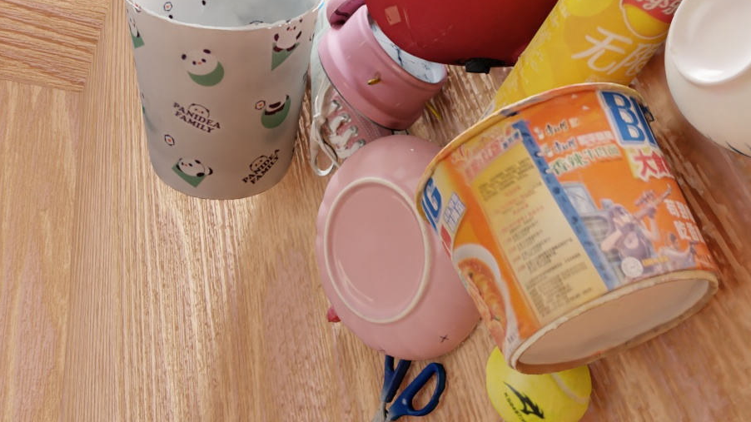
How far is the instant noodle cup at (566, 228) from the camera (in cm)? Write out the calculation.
Endpoints: (506, 106), (614, 351)
Actual size ≈ 15.2 cm
Size in pixels = sqrt((614 - 506)^2 + (351 - 106)^2) = 268 px
Focal length ≈ 760 px
Distance from the camera = focal length * actual size / size in pixels = 760 * 15.2 / 268 = 43.1 cm
